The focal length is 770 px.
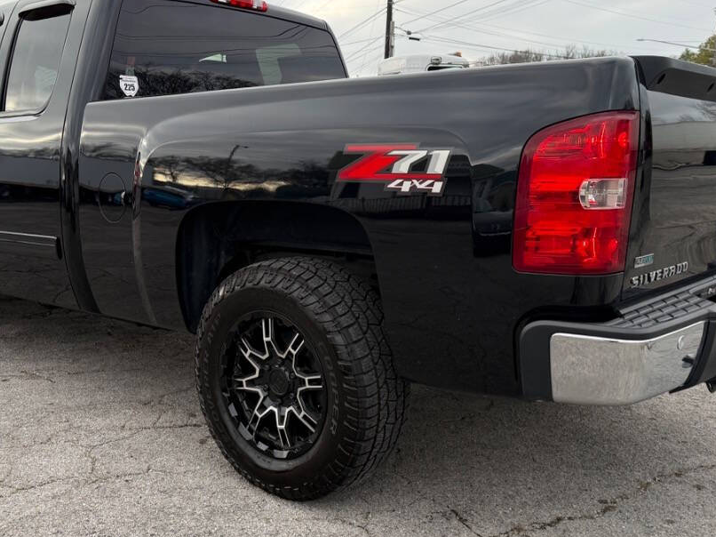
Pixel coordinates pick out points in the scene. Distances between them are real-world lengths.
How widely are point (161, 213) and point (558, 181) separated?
60.1 inches

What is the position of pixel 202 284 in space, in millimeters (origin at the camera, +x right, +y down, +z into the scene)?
(-615, 66, 3036)

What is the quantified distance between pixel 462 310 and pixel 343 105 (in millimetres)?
753

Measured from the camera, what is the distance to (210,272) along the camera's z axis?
3029mm

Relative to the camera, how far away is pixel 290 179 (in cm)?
253

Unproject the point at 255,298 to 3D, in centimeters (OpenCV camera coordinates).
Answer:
(-35, 10, 264)

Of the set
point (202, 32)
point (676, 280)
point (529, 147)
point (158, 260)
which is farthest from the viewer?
point (202, 32)

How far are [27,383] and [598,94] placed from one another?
10.5 feet

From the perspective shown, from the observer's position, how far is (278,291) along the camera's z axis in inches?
101

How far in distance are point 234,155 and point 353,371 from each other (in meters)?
0.87

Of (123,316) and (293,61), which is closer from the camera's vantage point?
(123,316)

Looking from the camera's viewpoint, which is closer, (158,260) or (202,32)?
(158,260)

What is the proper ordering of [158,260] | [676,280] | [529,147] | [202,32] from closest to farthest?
[529,147] < [676,280] < [158,260] < [202,32]

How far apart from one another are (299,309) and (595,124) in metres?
1.07

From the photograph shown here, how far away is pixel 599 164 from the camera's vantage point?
6.76 feet

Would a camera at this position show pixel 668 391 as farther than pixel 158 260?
No

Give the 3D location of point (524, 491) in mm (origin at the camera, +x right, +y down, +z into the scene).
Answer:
(620, 831, 2872)

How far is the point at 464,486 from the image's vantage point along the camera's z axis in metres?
2.89

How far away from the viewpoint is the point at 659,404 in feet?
12.7

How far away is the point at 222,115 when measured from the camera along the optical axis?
9.02ft

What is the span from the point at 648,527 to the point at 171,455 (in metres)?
1.80

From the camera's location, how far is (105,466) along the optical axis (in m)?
2.96

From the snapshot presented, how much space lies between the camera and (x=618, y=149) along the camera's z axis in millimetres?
2064
